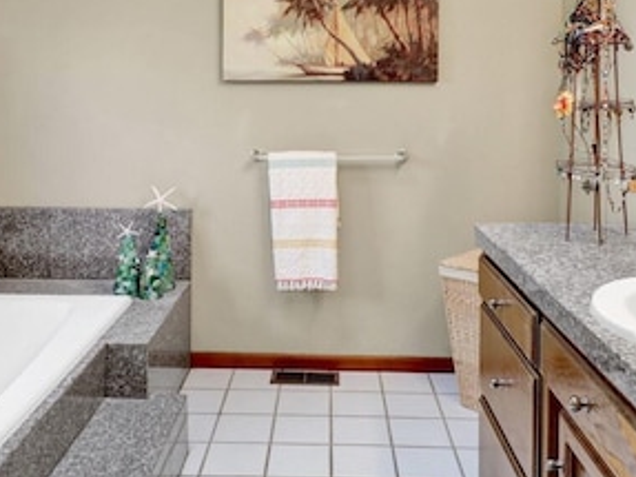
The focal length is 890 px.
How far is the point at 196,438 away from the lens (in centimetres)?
312

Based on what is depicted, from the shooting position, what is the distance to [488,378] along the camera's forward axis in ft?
7.57

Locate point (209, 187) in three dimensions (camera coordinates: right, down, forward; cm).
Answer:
(-47, -22, 386)

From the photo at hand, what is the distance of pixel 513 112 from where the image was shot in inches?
150

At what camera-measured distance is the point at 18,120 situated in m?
3.83

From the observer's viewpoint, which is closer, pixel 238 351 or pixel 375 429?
pixel 375 429

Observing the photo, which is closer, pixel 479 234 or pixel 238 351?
pixel 479 234

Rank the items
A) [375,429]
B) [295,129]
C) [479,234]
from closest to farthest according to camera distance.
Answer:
[479,234], [375,429], [295,129]

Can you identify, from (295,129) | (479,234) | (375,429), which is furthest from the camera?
(295,129)

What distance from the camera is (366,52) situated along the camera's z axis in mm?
3773

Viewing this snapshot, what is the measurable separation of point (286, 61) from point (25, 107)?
115 centimetres

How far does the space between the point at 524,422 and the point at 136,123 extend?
244 centimetres

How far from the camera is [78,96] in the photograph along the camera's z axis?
3821mm

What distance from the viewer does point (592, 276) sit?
1.81 metres

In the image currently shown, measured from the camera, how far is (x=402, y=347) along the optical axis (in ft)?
12.9

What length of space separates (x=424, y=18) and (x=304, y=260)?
1.13 m

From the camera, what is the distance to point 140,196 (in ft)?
12.6

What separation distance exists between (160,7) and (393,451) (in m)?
2.08

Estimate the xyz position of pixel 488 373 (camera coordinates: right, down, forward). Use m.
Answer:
(0.44, 0.35, 2.31)

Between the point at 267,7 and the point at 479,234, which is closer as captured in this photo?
the point at 479,234

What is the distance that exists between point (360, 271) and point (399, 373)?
480mm

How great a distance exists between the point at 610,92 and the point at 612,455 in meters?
1.99

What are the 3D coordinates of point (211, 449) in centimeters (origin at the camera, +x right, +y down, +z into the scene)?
(-36, 72, 302)
